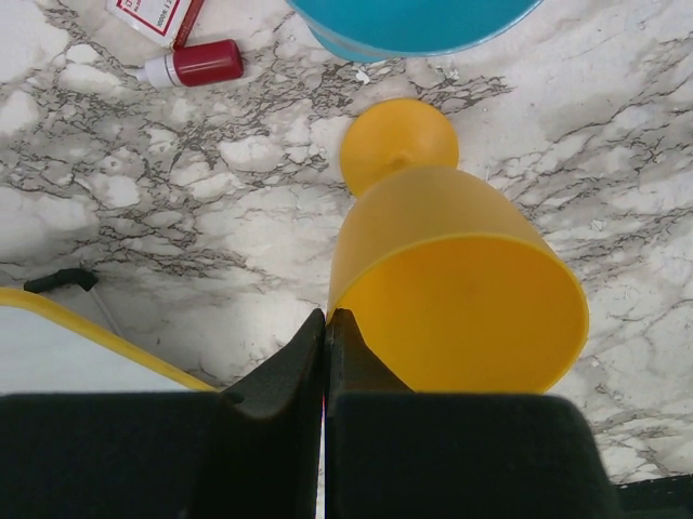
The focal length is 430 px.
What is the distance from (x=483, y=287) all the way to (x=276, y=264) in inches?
6.51

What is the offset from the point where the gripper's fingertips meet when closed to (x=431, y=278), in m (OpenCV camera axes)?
(0.044, -0.012, 0.044)

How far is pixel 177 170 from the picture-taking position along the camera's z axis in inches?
10.73

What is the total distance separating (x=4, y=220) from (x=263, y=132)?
186 mm

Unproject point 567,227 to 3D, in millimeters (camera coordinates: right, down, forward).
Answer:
(153, -26, 297)

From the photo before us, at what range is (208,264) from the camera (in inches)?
11.80

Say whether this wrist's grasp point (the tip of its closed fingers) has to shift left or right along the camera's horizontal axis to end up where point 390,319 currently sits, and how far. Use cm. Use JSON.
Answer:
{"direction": "right", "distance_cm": 2.4}

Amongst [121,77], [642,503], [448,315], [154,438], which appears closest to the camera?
[154,438]

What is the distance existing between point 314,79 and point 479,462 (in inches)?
10.16

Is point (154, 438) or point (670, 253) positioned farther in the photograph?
point (670, 253)

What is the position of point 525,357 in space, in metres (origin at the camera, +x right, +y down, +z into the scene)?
(0.063, 0.033, 0.153)

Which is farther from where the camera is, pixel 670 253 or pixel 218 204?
pixel 670 253

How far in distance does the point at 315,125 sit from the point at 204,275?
131mm

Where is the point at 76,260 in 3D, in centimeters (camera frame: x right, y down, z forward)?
(-19.2, -0.4, 29.5)

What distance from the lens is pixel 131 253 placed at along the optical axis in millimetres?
295

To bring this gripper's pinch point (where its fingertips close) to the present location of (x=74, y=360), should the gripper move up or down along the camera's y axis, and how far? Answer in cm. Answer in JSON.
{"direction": "down", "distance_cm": 2.8}

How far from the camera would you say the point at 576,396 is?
35.9 cm

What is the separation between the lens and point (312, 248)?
0.297m

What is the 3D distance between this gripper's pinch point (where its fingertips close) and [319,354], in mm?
46

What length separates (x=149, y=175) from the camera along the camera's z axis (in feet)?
0.897

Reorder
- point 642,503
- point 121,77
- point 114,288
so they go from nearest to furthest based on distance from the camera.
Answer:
point 121,77 → point 114,288 → point 642,503

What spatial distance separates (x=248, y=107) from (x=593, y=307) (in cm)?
28.8

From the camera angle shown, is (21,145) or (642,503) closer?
(21,145)

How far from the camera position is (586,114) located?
266mm

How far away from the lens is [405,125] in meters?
0.255

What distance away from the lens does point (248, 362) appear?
1.098 feet

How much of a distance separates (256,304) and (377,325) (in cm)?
15.7
